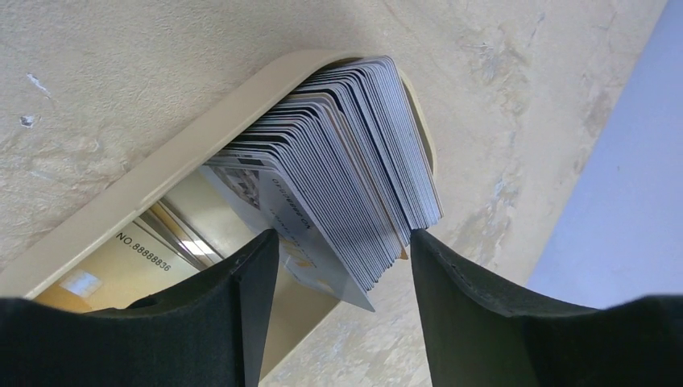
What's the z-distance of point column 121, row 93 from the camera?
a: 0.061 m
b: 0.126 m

b

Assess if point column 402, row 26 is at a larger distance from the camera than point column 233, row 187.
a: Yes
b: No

a

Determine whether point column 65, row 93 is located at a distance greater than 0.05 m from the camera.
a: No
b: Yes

b

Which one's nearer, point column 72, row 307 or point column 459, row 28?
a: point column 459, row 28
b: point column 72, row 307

b

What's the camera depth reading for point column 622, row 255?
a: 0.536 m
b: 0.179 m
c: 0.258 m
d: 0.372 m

d

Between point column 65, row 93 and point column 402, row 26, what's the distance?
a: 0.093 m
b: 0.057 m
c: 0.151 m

c

